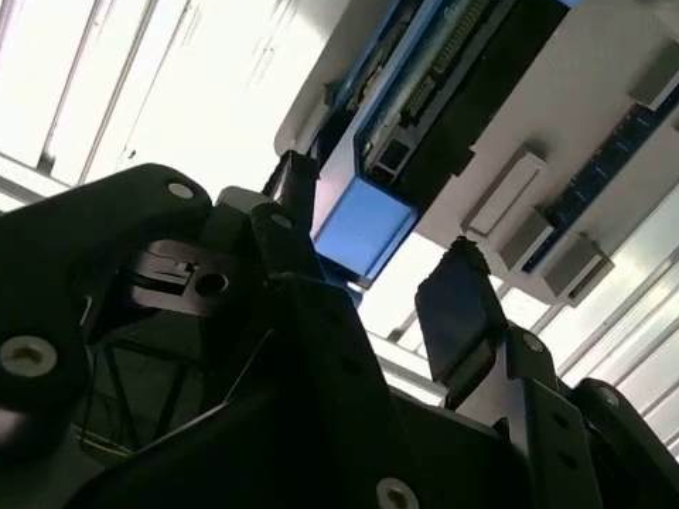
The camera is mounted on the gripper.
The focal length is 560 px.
### Calculate the distance from the surface at (395, 95) to the surface at (149, 348). [millimeters]
Approx. 1295 millimeters

### Depth check: is the surface at (655, 154) in front of the surface at (539, 323) from the camera's point of view?
Yep

### Where along the depth axis is the surface at (498, 170), counting from the camera in millimeters?
Approx. 315 millimeters

